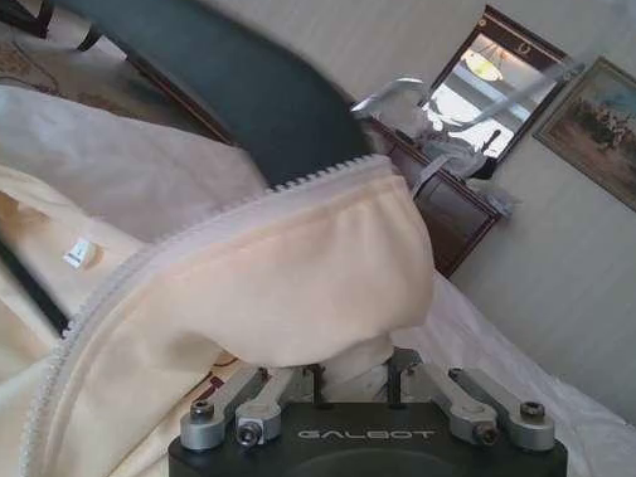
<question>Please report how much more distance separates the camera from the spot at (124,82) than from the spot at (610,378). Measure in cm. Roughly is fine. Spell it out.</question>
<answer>fifty-eight centimetres</answer>
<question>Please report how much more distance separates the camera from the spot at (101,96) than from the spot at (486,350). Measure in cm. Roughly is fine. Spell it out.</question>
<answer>one hundred eighty-nine centimetres</answer>
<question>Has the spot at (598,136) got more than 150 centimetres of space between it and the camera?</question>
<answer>yes</answer>
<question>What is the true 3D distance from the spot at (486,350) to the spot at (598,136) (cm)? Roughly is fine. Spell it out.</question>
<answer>two hundred fifty-three centimetres</answer>
